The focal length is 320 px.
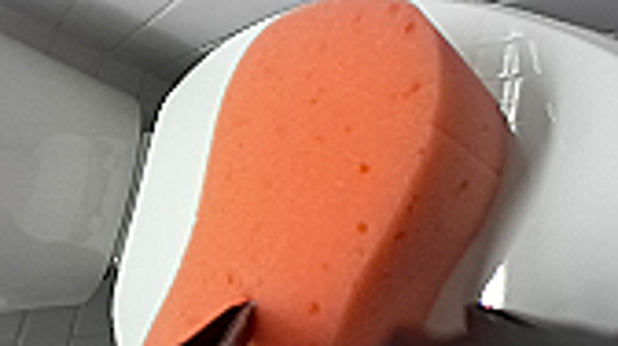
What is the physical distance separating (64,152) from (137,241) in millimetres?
167

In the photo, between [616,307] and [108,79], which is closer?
[616,307]

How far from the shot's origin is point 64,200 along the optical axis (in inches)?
16.26

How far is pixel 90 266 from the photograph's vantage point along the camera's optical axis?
454mm

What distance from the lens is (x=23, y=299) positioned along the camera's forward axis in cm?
42.5

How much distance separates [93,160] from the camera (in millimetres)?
436

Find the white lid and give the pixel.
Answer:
[572,185]

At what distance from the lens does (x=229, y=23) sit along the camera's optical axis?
15.67 inches

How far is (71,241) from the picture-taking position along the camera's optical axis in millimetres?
427

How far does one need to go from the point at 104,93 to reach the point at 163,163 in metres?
0.206

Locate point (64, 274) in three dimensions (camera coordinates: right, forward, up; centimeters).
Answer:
(-32.3, 43.7, -13.5)

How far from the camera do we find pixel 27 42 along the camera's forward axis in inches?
20.05

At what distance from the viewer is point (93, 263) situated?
0.455 metres

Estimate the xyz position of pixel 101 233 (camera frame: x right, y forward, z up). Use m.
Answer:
(-0.281, 0.452, -0.082)

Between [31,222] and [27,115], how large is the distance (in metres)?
0.130

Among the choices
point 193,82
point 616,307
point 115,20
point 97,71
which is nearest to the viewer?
point 616,307

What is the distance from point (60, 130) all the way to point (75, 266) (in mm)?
187

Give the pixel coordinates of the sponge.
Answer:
(351,174)

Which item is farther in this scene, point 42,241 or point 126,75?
point 126,75
